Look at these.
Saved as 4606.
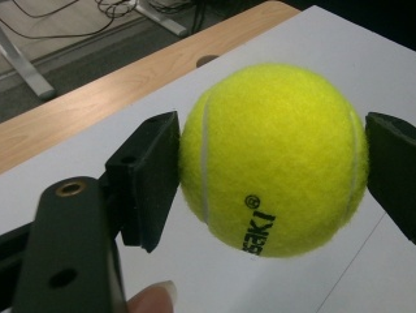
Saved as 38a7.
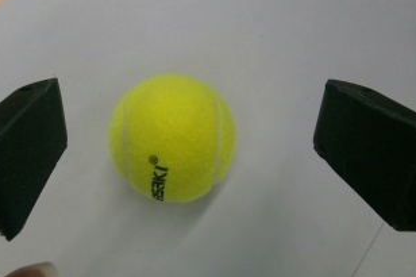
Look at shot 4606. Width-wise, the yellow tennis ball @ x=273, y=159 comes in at 0.066 meters.
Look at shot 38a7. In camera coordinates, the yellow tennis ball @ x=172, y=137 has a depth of 0.125 meters.
